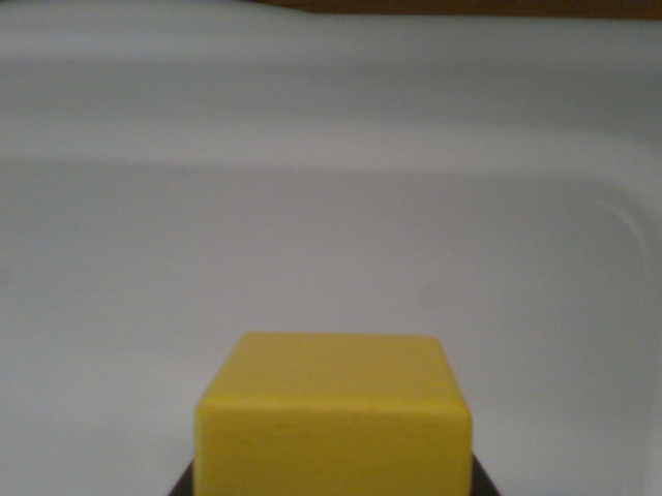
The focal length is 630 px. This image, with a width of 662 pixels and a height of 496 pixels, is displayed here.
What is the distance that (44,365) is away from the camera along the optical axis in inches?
14.52

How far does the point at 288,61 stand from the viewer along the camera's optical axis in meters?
0.330

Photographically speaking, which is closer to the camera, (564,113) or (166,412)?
(564,113)

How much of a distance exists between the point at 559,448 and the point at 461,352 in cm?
7.5

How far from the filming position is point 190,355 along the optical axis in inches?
14.18

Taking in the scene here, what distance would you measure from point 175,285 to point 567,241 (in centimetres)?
21.3

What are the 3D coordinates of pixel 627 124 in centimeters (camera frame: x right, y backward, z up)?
(14.7, -32.0, 6.6)

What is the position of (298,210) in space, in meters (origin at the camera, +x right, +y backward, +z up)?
(-0.020, -0.342, 0.024)

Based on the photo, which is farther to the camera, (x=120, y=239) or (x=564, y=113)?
(x=120, y=239)

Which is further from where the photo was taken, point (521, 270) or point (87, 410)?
point (87, 410)

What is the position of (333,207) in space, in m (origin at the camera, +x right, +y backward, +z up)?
(-0.001, -0.340, 0.026)

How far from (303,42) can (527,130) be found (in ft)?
0.405

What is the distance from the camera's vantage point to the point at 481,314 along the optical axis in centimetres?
34.2

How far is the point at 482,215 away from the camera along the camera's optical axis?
0.334m

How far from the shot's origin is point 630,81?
1.040 ft

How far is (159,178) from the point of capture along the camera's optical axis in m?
0.346

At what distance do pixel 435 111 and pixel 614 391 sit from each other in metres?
0.178

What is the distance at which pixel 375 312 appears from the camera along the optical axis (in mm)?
347

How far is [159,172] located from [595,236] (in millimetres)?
234

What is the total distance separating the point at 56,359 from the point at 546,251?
281 millimetres

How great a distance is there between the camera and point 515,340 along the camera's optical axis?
34.3cm
